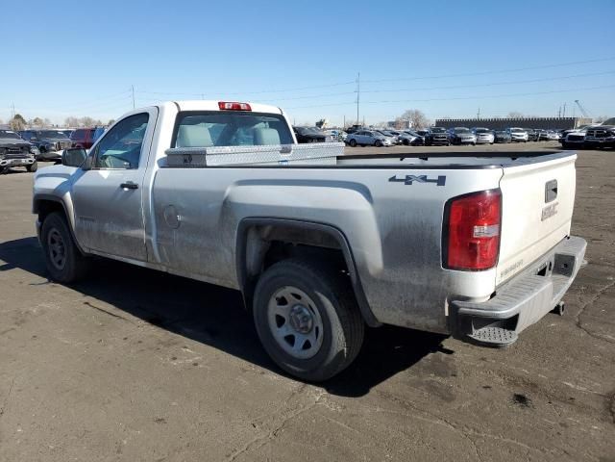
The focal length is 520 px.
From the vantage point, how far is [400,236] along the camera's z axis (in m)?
2.97

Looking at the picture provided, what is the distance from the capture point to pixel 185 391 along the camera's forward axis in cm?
353

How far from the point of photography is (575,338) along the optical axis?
14.0 feet

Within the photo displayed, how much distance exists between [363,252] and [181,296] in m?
3.01

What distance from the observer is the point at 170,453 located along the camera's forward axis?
113 inches

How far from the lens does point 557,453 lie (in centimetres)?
279

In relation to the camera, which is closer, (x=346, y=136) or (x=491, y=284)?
(x=491, y=284)

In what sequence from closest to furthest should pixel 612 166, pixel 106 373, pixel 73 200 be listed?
pixel 106 373 < pixel 73 200 < pixel 612 166

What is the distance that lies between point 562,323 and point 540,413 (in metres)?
1.62

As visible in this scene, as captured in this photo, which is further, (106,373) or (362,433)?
(106,373)

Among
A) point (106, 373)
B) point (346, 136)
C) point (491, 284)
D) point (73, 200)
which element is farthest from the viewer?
point (346, 136)

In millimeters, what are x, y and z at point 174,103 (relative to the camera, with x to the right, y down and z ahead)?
(-1235, -1182, 4828)

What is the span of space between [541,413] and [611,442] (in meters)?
0.40

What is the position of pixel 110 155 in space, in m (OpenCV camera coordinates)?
(-1.98, -0.76, 5.23)

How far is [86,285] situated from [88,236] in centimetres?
90

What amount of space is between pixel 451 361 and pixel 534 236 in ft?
3.86

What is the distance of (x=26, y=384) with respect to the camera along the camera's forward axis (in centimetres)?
366

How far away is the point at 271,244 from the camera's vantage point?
3842 mm

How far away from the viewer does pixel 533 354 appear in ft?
13.1

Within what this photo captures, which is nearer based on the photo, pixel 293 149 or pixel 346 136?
pixel 293 149

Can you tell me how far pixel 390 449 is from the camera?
2.85 meters

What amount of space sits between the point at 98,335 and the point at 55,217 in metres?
2.09

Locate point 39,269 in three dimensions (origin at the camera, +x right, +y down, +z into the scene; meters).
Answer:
(-3.50, 0.50, 6.80)
